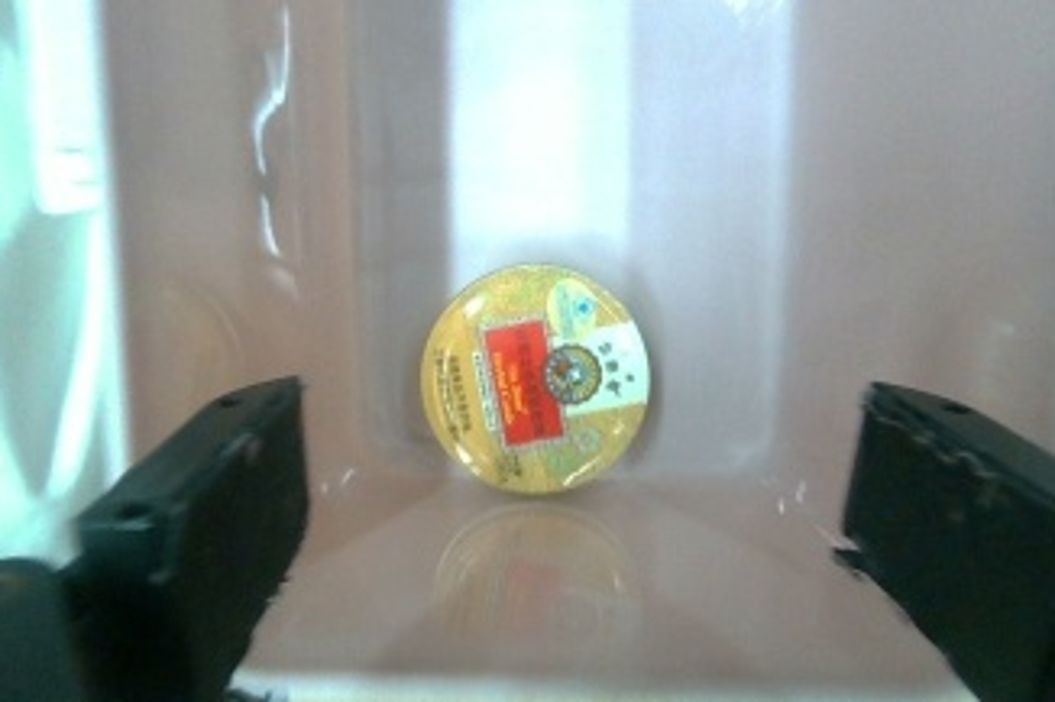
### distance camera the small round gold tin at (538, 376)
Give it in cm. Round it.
21 centimeters from the camera.

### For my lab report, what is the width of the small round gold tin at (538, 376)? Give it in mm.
Best guess: 67 millimeters.

